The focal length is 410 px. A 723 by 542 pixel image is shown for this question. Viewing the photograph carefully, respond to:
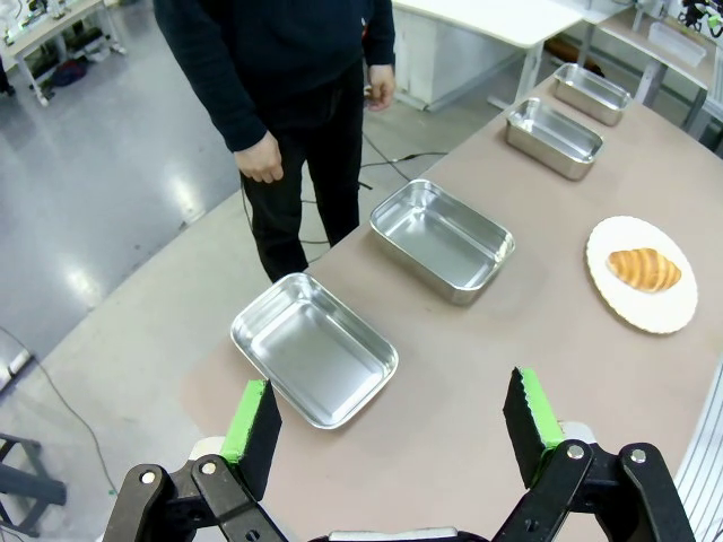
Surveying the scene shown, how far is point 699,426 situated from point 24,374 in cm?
231.7

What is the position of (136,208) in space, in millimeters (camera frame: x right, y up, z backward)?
(-1192, 364, -1923)

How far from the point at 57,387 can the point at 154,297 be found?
0.63 meters

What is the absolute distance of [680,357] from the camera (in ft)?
1.57

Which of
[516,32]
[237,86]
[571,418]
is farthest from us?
[516,32]

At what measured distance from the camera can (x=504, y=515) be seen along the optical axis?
1.298 feet

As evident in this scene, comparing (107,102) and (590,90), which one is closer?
(590,90)

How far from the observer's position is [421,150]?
201.6 centimetres

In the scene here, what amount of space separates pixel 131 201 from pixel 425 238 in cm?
193.2

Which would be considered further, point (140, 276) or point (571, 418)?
point (140, 276)

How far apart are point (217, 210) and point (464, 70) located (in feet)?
5.31

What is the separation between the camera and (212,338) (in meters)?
1.53

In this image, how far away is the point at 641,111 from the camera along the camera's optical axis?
82.7 cm

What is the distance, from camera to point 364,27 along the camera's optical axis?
748 millimetres

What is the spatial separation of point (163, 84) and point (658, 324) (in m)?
3.27

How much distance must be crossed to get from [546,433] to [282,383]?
0.42 m

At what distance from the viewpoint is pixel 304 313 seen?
0.54m

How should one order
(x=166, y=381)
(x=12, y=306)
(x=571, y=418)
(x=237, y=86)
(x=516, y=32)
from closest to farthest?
(x=571, y=418) < (x=237, y=86) < (x=516, y=32) < (x=166, y=381) < (x=12, y=306)

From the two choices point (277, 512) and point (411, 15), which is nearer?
point (277, 512)

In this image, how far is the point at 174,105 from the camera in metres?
2.43

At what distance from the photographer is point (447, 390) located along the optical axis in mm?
483

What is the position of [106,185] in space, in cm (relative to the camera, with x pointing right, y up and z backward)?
(-149.0, 53.4, -203.5)

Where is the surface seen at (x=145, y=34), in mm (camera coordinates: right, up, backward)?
(-2283, 2558, -3356)
